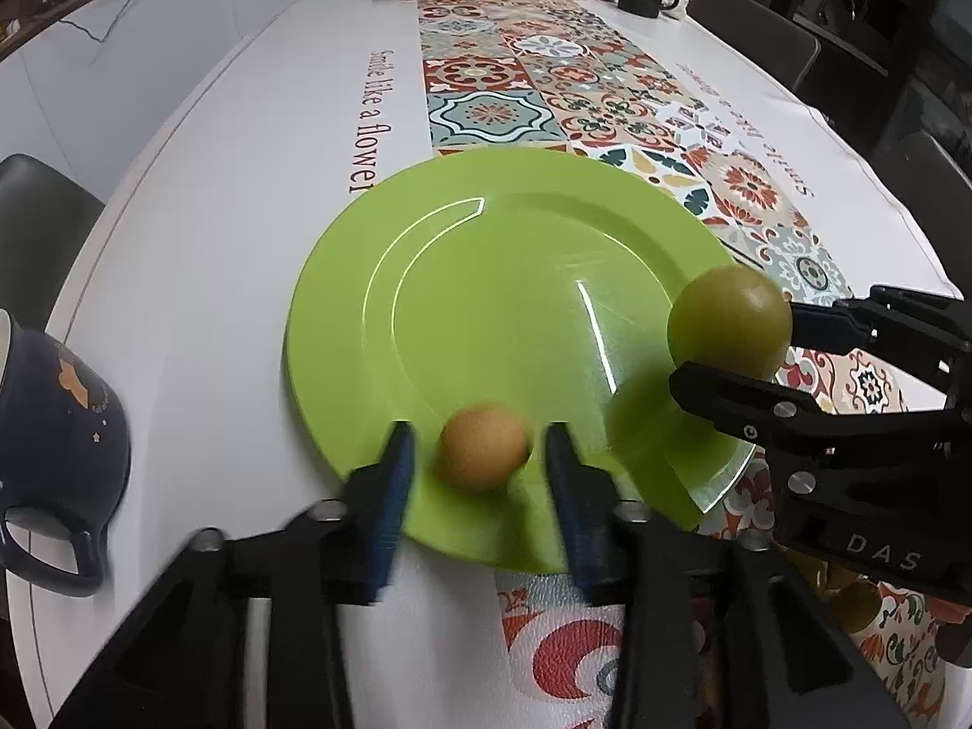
Q1. Looking at the gripper camera image, is the small tan round fruit at (485, 456) narrower than 60 millimetres?
A1. Yep

Q2. Looking at the small tan round fruit at (485, 456), would the lime-green plate at (485, 288) have to come closer to the camera or go farther from it to end up there?
A2. closer

Q3. Which direction in the image, down or up, should the small tan round fruit at (485, 456) be moved toward the lime-green plate at (485, 288)?
A3. up

